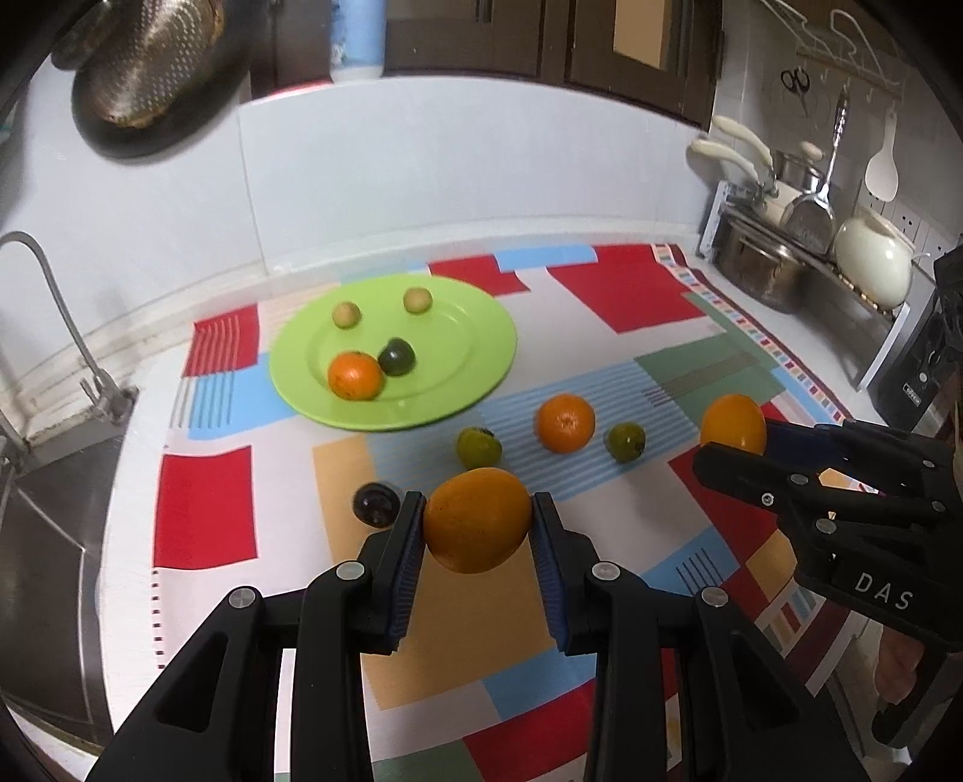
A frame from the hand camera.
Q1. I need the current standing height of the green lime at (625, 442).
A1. 2.5 centimeters

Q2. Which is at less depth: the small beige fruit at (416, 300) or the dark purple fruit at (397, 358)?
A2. the dark purple fruit

